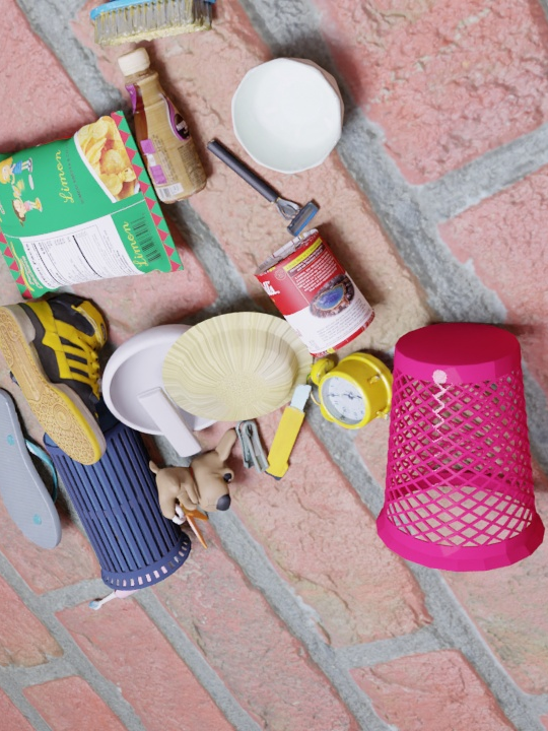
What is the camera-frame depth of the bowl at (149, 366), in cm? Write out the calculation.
Edge pixels: (107, 362), (214, 421)
True span parallel to the image plane ≈ 15.5 cm
Span in pixels = √((214 − 107)² + (421 − 362)²) = 122 px
Focal length ≈ 930 px
Depth = focal length × true span / span in pixels = 930 × 15.5 / 122 = 118.2 cm
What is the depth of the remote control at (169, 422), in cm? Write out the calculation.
Edge pixels: (148, 390), (194, 454)
True span parallel to the image plane ≈ 10.1 cm
Span in pixels = √((194 − 148)² + (454 − 390)²) = 79 px
Depth = focal length × true span / span in pixels = 930 × 10.1 / 79 = 118.9 cm
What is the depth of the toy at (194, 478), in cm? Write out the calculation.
Edge pixels: (149, 464), (237, 440)
True span parallel to the image plane ≈ 12.2 cm
Span in pixels = √((237 − 149)² + (464 − 440)²) = 91 px
Depth = focal length × true span / span in pixels = 930 × 12.2 / 91 = 124.7 cm
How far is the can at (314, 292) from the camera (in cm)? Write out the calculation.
Edge pixels: (281, 246), (349, 342)
True span parallel to the image plane ≈ 13.1 cm
Span in pixels = √((349 − 281)² + (342 − 246)²) = 118 px
Depth = focal length × true span / span in pixels = 930 × 13.1 / 118 = 103.2 cm
